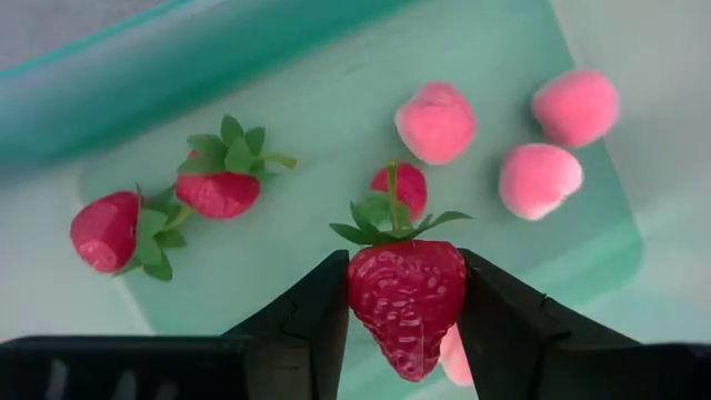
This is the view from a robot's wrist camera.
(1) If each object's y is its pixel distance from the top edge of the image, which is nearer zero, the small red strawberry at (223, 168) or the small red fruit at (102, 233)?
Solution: the small red strawberry
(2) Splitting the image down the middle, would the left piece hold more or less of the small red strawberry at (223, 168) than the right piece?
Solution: more
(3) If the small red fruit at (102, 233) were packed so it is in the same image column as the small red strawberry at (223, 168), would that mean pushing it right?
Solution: yes
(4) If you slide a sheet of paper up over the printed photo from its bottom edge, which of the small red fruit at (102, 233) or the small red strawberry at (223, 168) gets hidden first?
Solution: the small red fruit
